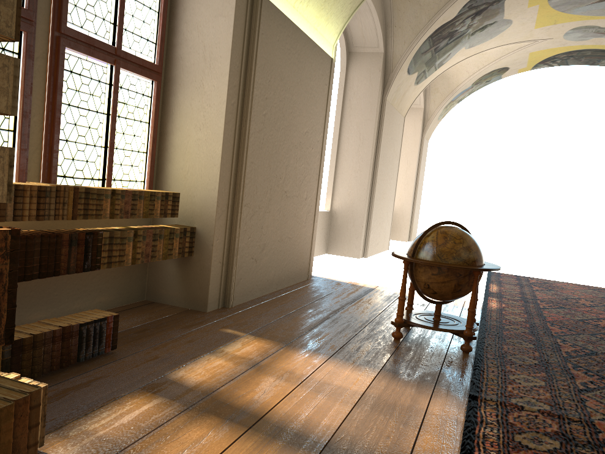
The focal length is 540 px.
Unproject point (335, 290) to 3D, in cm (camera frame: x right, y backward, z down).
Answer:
(56, -911, 107)

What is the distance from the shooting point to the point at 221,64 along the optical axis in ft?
21.3

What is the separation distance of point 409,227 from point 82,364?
60.2 feet

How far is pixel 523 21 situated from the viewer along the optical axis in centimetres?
1580

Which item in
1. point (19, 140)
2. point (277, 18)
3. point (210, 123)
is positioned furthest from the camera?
point (277, 18)

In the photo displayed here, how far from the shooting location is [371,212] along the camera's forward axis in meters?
14.4

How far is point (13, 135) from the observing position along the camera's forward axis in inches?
189

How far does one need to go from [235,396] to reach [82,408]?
43.1 inches

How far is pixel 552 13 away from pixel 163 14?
1302 centimetres

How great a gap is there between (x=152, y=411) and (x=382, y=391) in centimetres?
193

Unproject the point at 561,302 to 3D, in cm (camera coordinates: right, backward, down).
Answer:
(493, -1032, 143)

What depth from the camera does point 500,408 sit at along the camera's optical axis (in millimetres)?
4430

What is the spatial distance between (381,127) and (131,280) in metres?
9.22

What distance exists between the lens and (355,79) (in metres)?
14.0

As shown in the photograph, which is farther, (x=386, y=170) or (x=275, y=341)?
(x=386, y=170)

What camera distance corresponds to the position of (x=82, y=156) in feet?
18.4

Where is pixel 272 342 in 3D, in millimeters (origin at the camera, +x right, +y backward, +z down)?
(-318, -5672, 1215)

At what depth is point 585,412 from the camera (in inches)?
179

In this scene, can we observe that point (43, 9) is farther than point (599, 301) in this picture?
No

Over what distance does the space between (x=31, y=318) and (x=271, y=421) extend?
2.87 metres

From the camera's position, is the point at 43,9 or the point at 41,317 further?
the point at 41,317

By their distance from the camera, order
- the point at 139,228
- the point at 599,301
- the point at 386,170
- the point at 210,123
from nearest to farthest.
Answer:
the point at 139,228, the point at 210,123, the point at 599,301, the point at 386,170

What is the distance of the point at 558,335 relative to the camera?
7413mm
